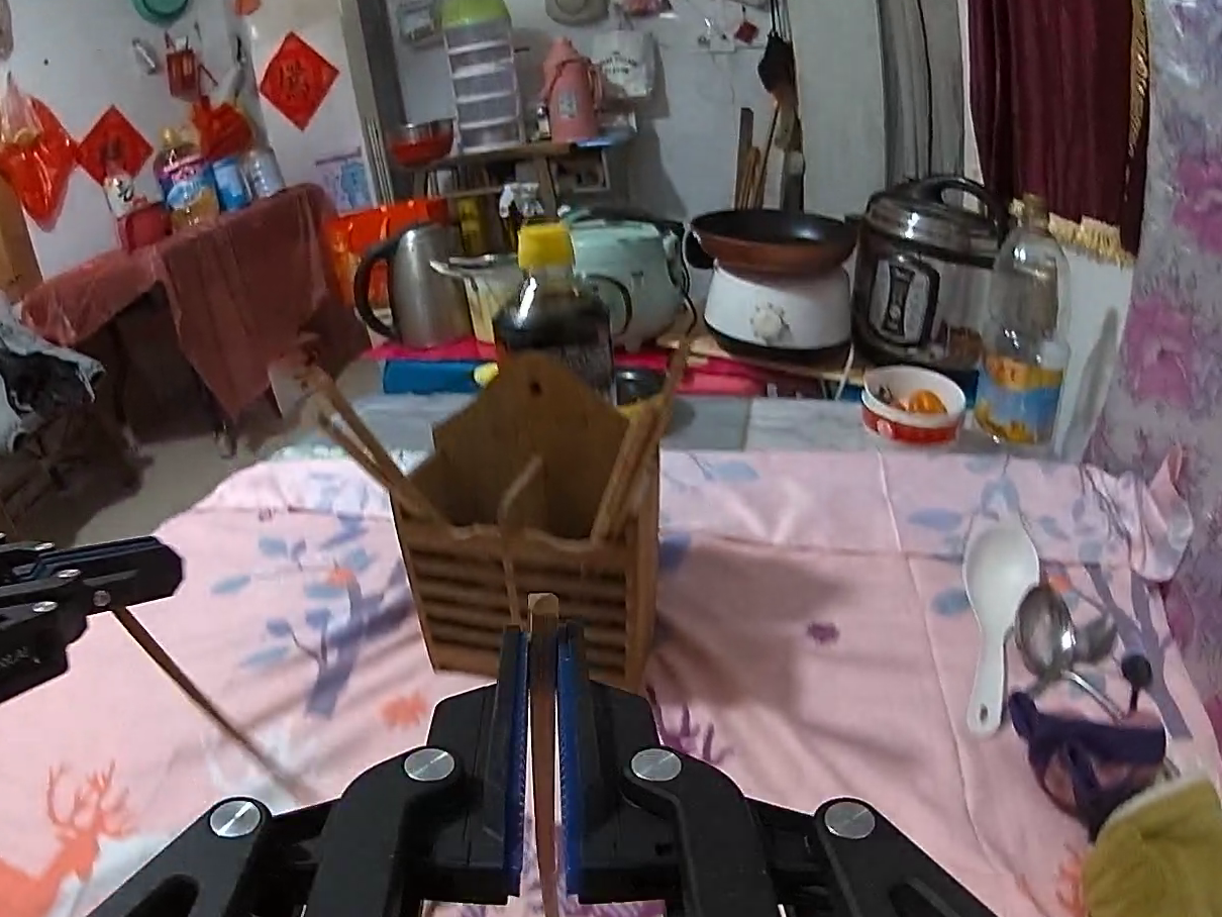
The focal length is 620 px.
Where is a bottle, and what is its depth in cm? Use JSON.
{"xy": [556, 315], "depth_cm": 35.8}
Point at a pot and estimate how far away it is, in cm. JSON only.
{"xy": [922, 275], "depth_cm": 68.5}
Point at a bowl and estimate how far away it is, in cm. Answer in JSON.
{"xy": [888, 420], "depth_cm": 56.4}
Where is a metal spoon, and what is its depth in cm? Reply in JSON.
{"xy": [1050, 643], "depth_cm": 31.7}
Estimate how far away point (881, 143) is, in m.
1.672
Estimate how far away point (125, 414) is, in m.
2.022
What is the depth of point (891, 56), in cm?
147.4
